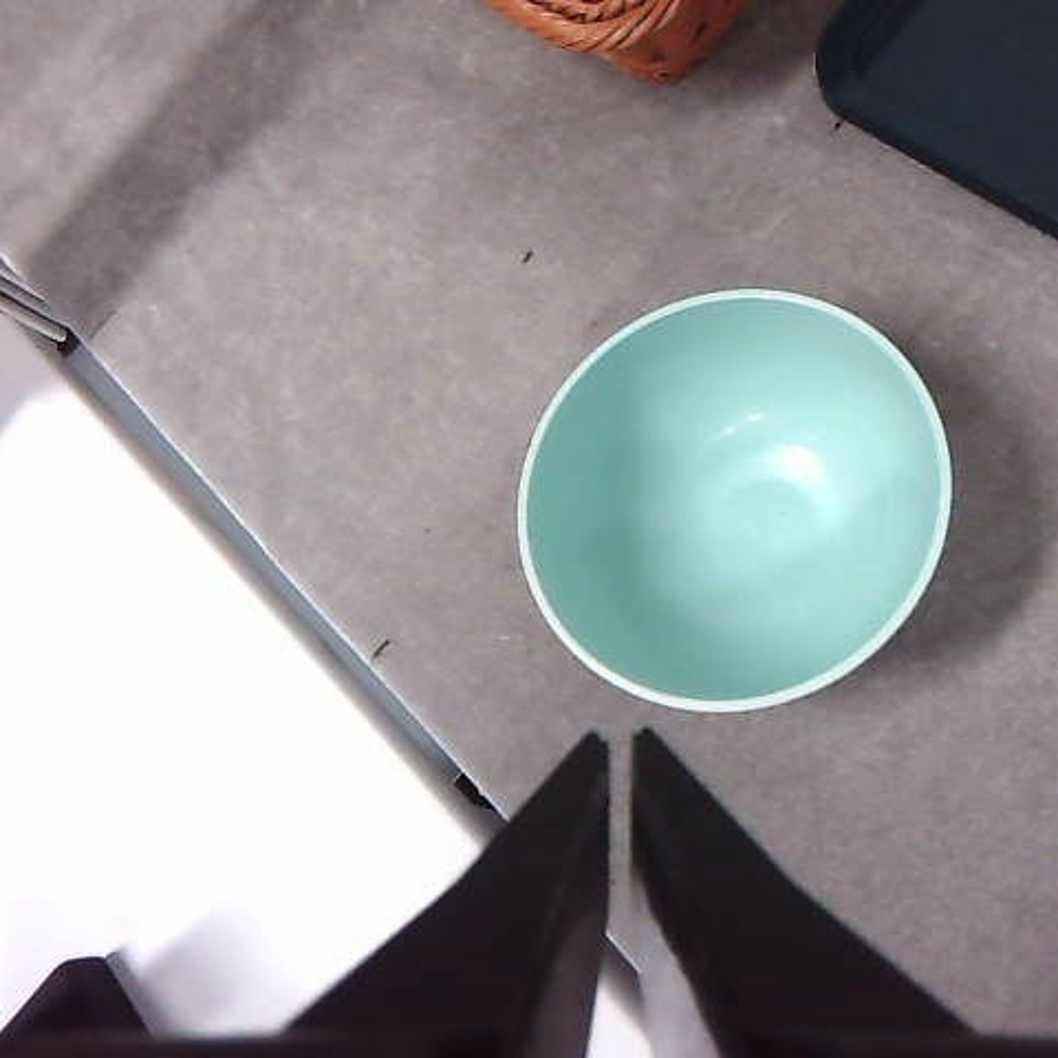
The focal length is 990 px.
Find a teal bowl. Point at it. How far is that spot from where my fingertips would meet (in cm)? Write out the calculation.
Where the fingertips would meet: at (622, 764), depth ≈ 12.3 cm
Teal bowl: at (735, 497), depth ≈ 32.2 cm
Forward = object depth - fingertip depth = 32.2 - 12.3 = 19.9 cm
Right of the fingertips ≈ 3.8 cm
Down from the fingertips ≈ -3.9 cm
Straight-line distance = sqrt(forward^2 + right^2 + down^2) = sqrt(19.9^2 + 3.8^2 + (-3.9)^2) = 20.6 cm
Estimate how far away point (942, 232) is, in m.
0.326
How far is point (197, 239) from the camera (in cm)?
44.2
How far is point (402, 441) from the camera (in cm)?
37.5
